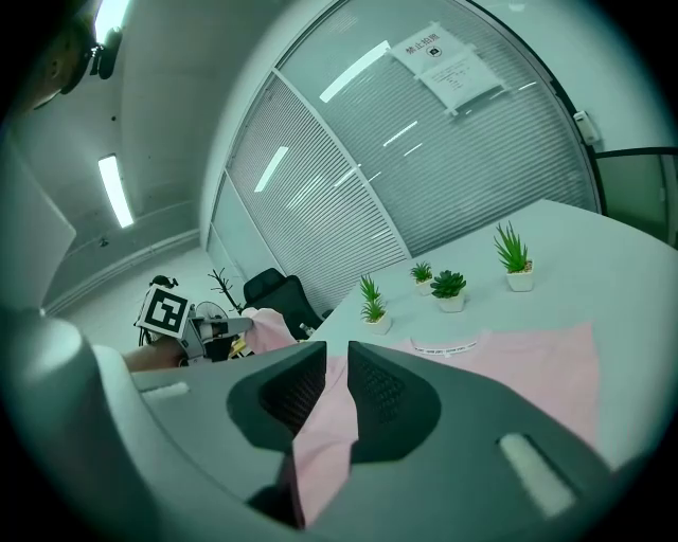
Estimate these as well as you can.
Which is farther away in this picture, pixel x=281, y=365 or pixel x=293, y=188? pixel x=293, y=188
Out of pixel x=380, y=142 and pixel x=232, y=185, which is closer in? pixel x=380, y=142
Tell me how far into the scene pixel x=376, y=164 sits, measured from the camera. (Unit: millimetres) 728 millimeters
How far into the scene is pixel x=384, y=258, counting from the camera, in millimetres? 926 millimeters
What is the true 3D distance from pixel x=293, y=188 to pixel x=232, y=185, in millimetres? 924 millimeters
In this picture, how far from the camera is pixel x=306, y=164, in millimetres? 918 millimeters
Determine the distance from pixel x=376, y=164 to pixel x=384, y=258. (Unit: millimetres) 520 millimeters
